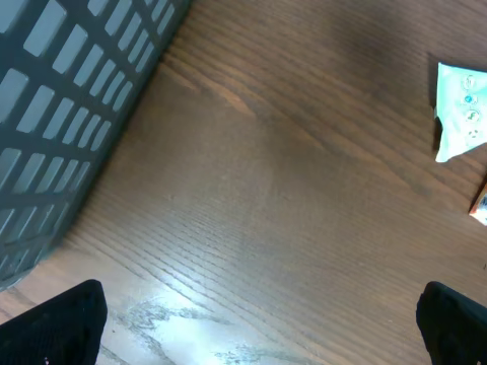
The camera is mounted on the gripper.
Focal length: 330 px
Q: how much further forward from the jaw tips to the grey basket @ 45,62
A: Approx. 4.0 inches.
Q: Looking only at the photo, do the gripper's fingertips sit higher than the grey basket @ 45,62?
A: No.
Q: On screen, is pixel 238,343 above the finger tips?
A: No.
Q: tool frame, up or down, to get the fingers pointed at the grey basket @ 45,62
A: Up.
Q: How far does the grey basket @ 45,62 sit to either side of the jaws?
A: 4.2 inches to the left.
